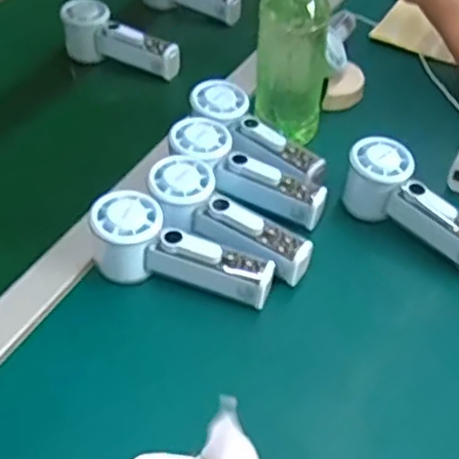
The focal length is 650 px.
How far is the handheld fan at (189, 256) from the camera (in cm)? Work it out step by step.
Edges: (90, 229), (275, 265)
True size ≈ 15.6 cm
Apparent size = √((275 − 90)² + (265 − 229)²) = 188 px
Distance = focal length × true size ÷ apparent size = 650 × 15.6 ÷ 188 = 53.9 cm
